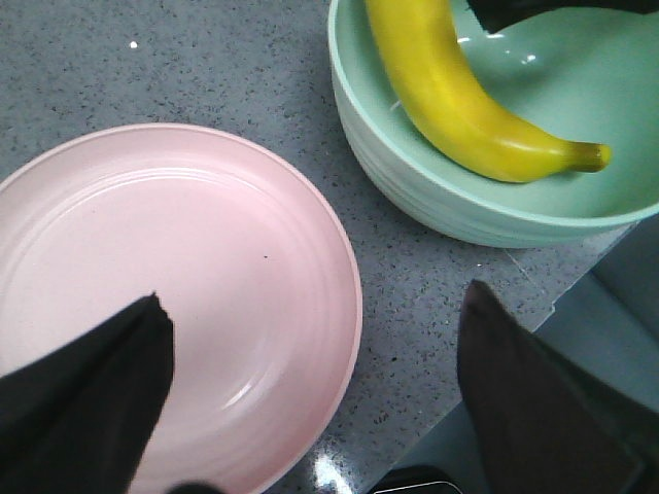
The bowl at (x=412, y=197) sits 21.8 centimetres from the camera.
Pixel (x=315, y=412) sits 23.4 centimetres from the camera.
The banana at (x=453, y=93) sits 26.9 centimetres from the camera.
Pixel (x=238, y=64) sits 33.6 centimetres from the camera.
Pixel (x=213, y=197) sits 28.7 centimetres from the camera.
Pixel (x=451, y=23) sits 25.7 centimetres from the camera.
